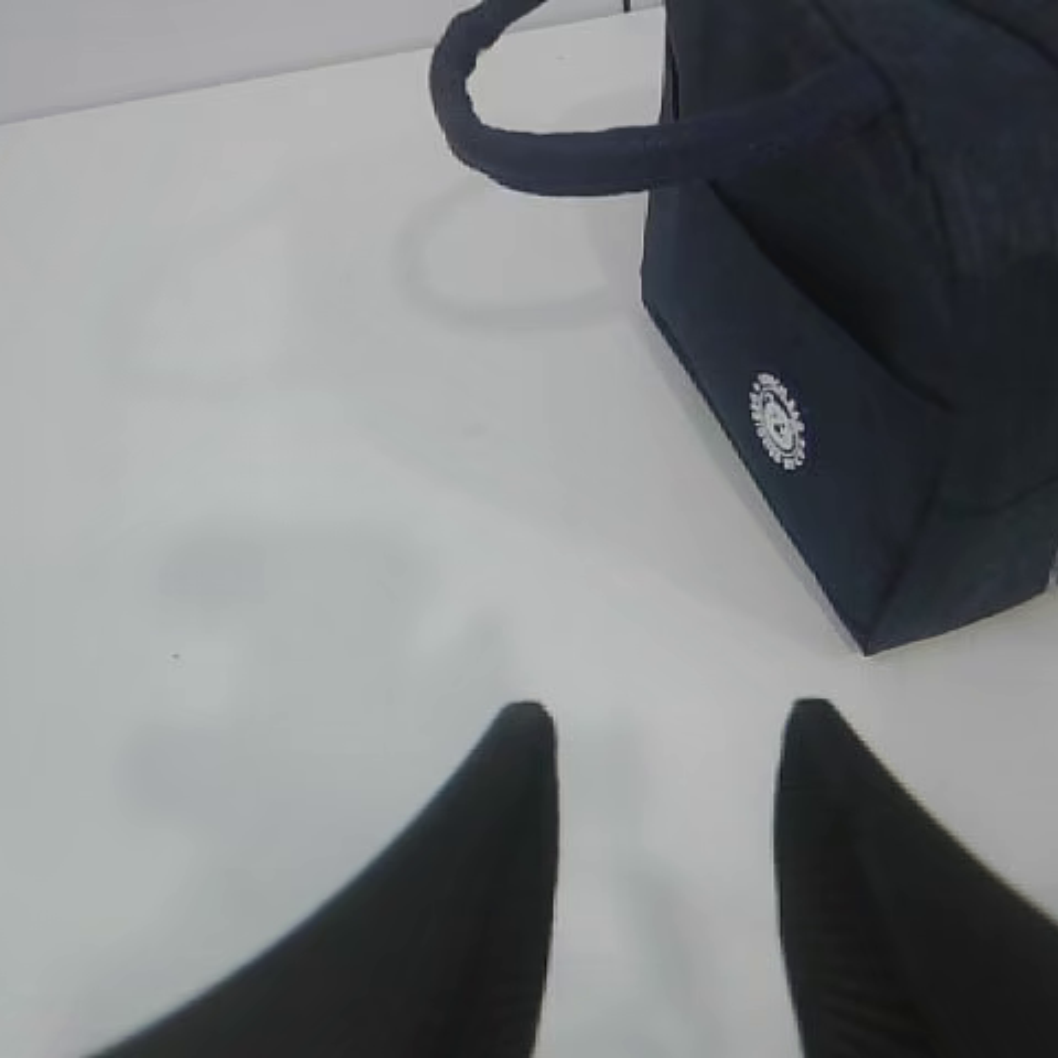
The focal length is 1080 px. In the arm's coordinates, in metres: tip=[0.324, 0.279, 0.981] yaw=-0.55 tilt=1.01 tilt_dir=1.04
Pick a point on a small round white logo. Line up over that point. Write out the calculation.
Small round white logo: pixel (779, 419)
Going straight down, the gripper lands: below the image
Offset right in the image ≈ 0.038 m
Offset up in the image ≈ 0.205 m
Image right, in the arm's axes = (cos(yaw), sin(yaw)) = (cos(-0.55), sin(-0.55)) = (0.853, -0.523)
Image up, in the arm's axes = (-sin(yaw), cos(yaw)) = (0.523, 0.853)
Move = offset right × image right + offset up × image up = 0.038 × (0.853, -0.523) + 0.205 × (0.523, 0.853) = (0.140, 0.155) m
Goal = tip + move = (0.324, 0.279) + (0.140, 0.155) = (0.464, 0.434) m
Distance to move = √(0.140² + 0.155²) = 0.209 m
Lined up to begin with (within 0.02 m)? 0.209 ≥ 0.02, so no
